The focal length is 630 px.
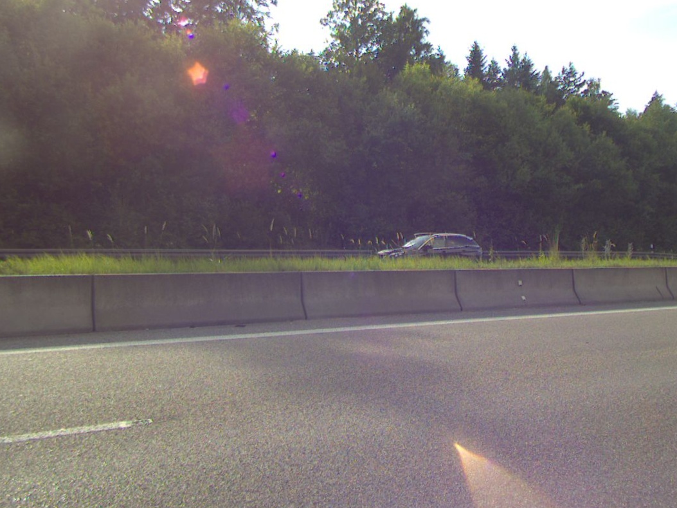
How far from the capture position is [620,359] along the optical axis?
7600 mm

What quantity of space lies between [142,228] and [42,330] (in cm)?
2323

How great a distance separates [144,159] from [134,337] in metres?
23.0

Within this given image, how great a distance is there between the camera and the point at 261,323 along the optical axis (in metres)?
10.0

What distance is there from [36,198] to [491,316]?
78.0ft

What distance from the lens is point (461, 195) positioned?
128ft

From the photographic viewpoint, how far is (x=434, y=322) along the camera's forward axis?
10.5 m

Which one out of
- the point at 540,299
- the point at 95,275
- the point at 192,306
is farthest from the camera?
the point at 540,299

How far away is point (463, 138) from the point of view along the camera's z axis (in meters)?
44.8

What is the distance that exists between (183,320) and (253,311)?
119cm

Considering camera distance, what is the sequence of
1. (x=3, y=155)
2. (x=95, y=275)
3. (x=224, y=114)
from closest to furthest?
(x=95, y=275) < (x=3, y=155) < (x=224, y=114)

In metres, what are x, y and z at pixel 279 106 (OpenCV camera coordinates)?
(-3.28, -7.82, 34.59)

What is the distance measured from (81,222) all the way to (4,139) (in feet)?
16.9

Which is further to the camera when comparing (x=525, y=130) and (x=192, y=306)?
(x=525, y=130)

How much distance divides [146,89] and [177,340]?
964 inches

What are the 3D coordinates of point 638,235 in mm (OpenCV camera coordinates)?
(24593, -1483, 52283)

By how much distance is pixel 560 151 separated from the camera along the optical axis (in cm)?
4413

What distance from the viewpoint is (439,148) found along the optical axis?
38.6 meters

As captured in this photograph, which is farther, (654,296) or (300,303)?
(654,296)

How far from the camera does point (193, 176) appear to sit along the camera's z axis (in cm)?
3218

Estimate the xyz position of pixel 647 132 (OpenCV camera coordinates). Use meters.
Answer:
(25.37, -9.60, 52.16)

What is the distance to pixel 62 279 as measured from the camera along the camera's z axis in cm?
920
